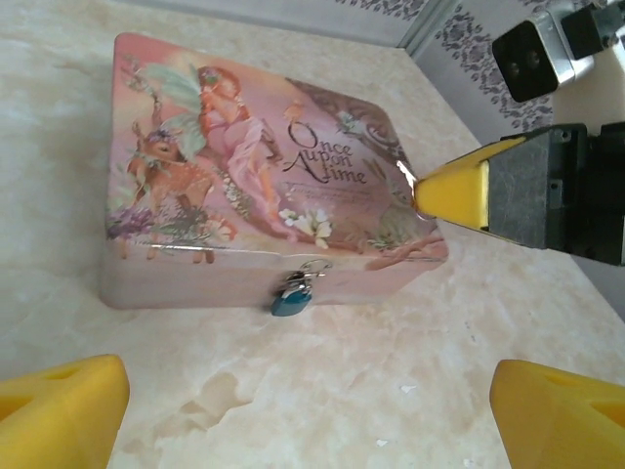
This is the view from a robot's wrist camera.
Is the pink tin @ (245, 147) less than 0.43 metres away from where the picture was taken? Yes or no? yes
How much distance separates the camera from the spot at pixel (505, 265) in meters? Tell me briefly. It's about 0.492 metres away.
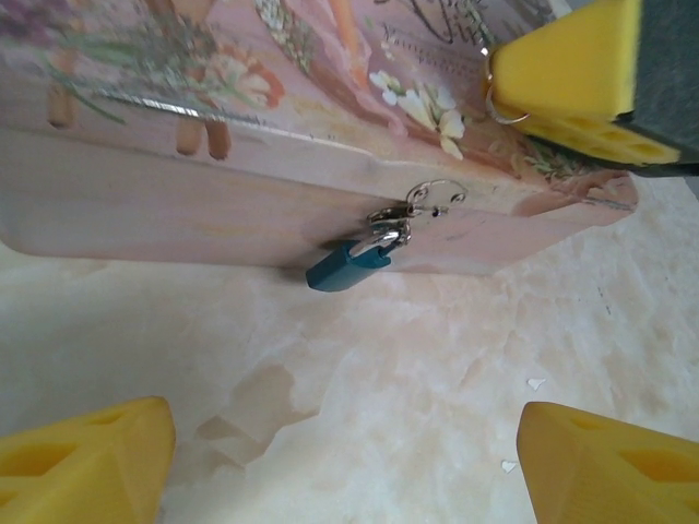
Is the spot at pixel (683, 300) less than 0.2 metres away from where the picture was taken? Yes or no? no
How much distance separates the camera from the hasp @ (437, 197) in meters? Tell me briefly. It's about 0.143 metres away.
